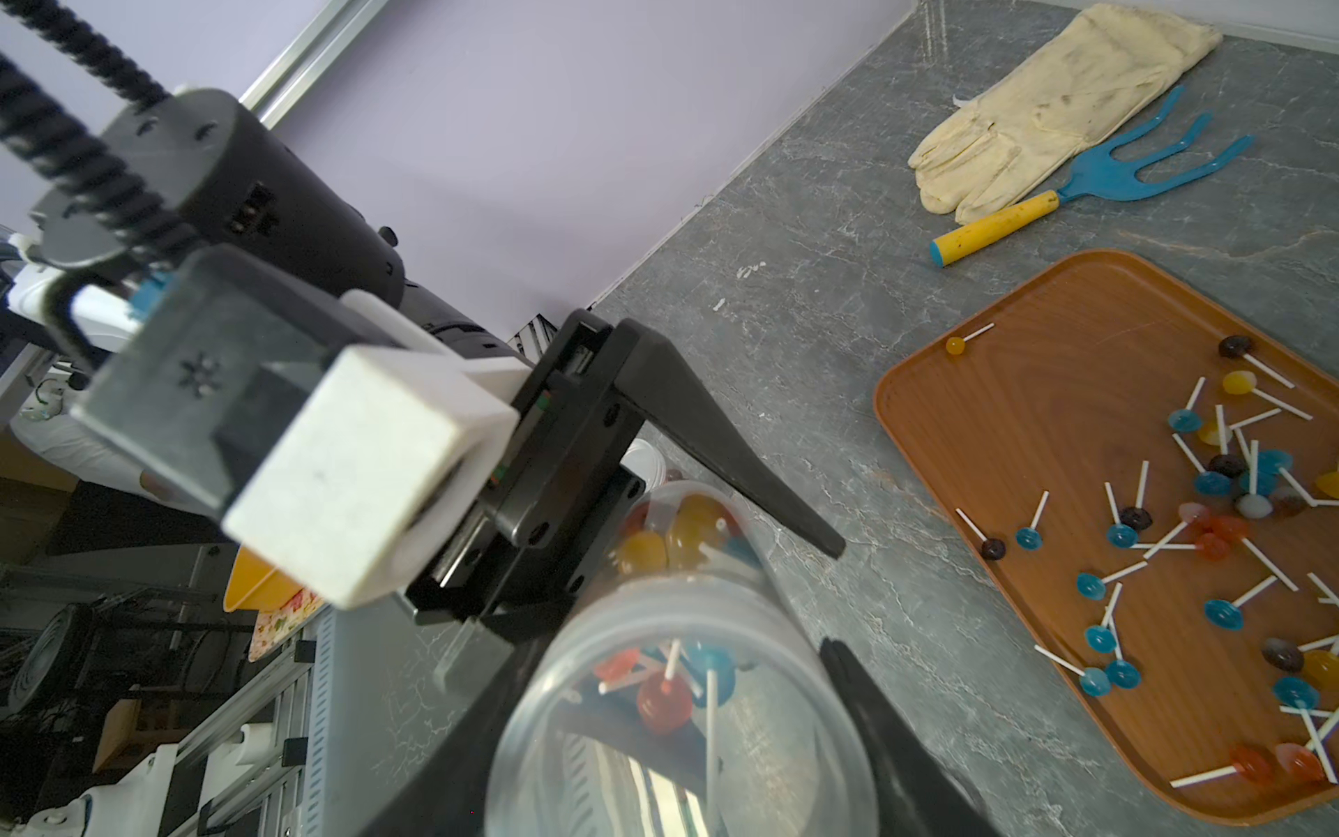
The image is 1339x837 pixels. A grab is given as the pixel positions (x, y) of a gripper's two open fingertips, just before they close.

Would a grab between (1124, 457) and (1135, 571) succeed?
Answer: Yes

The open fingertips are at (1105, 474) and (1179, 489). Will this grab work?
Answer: Yes

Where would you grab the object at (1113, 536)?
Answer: [[1121, 571], [1145, 458]]

